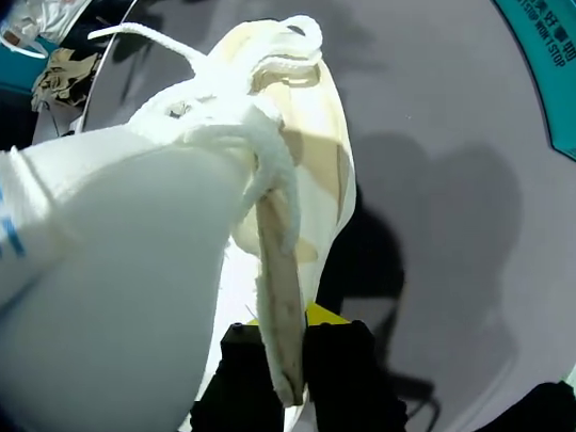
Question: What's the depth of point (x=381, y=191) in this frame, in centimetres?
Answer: 14.8 cm.

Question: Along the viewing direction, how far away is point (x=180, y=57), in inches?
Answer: 7.1 in.

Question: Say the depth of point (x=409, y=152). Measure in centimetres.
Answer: 14.2 cm.

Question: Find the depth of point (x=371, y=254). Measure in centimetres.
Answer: 15.1 cm.

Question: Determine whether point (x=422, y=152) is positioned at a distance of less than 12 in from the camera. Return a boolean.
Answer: True

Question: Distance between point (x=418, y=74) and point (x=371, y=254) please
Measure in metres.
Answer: 0.152 m.

